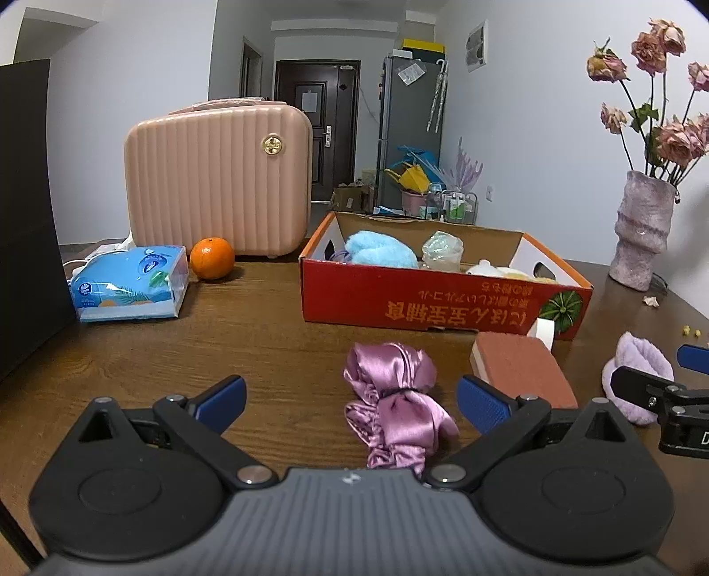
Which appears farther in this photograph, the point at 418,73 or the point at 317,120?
the point at 317,120

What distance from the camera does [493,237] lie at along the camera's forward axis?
1.660 feet

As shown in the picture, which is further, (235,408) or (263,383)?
(263,383)

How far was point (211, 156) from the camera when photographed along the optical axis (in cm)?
41.3

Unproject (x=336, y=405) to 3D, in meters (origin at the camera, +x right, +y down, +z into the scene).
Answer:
(-0.013, 0.082, 0.241)

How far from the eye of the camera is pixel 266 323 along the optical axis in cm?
34.0

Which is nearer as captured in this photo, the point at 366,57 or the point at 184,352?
the point at 184,352

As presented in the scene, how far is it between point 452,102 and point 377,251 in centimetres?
266.3

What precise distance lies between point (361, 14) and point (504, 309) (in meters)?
4.462

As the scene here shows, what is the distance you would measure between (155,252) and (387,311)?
28.0 cm

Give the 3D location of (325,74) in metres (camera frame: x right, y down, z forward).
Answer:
(-0.380, -3.074, 3.842)

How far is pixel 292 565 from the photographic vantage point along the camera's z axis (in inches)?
1.42

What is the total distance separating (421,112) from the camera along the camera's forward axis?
260.5 centimetres

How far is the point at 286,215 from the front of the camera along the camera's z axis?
0.461 metres

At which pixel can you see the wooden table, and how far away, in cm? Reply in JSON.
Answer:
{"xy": [275, 337], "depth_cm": 31.9}

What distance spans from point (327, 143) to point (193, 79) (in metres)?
2.525

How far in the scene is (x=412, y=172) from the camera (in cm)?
251.4

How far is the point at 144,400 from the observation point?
22.1 centimetres
